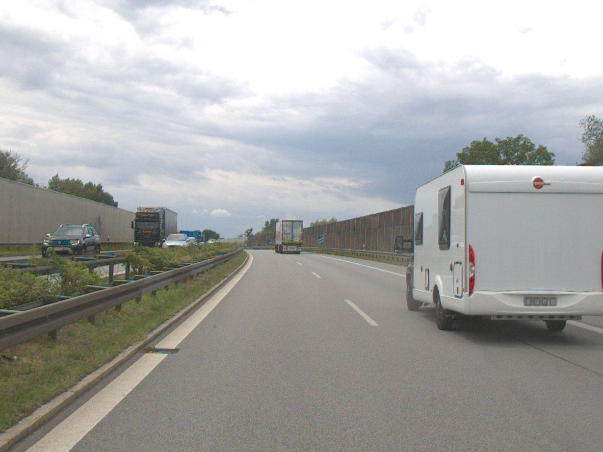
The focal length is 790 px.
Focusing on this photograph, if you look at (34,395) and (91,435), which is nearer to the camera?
(91,435)

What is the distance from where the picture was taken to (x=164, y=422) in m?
6.53

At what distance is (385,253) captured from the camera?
2403 inches

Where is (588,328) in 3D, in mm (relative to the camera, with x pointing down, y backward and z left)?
(1582, -12779, -4640)

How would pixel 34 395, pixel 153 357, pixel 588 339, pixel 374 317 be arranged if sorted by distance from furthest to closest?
pixel 374 317 → pixel 588 339 → pixel 153 357 → pixel 34 395

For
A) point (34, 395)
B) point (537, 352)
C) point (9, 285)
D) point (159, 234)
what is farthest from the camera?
point (159, 234)

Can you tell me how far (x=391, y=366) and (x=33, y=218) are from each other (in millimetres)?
51901

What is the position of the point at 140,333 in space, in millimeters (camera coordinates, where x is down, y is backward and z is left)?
(1485, -11470, 2333)

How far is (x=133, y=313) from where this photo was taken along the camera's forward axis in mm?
13702

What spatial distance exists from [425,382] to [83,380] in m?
3.58

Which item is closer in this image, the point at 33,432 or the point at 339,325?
the point at 33,432

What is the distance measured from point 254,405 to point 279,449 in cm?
150

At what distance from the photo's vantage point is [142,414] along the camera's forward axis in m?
6.78

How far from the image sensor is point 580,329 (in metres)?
12.7

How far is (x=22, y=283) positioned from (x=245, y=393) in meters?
3.65

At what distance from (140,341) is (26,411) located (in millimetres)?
4613

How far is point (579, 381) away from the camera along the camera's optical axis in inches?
340

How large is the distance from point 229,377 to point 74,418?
7.50 feet

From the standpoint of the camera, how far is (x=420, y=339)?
12134mm

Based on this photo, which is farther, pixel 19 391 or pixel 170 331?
pixel 170 331

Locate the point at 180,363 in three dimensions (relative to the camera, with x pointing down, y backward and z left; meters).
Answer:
(1.60, -9.67, 1.47)

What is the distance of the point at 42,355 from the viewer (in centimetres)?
874

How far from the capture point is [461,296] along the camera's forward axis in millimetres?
12376
